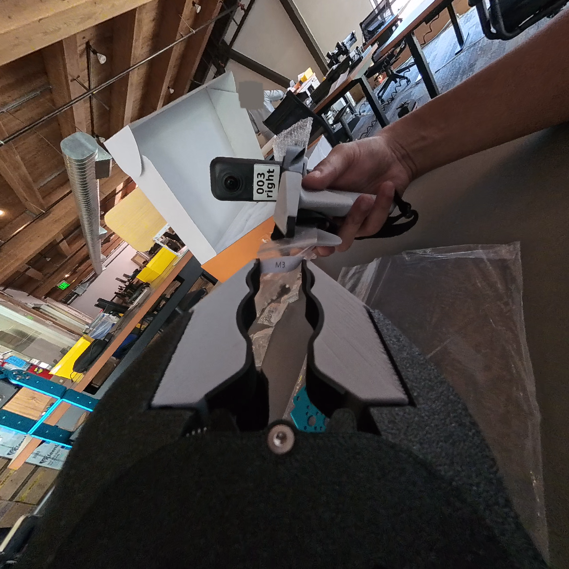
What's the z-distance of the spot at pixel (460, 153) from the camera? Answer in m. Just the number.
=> 0.24
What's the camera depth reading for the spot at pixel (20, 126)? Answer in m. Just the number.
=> 3.48
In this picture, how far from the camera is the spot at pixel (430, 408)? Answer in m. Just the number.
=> 0.06
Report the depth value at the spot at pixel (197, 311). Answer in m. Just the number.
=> 0.09
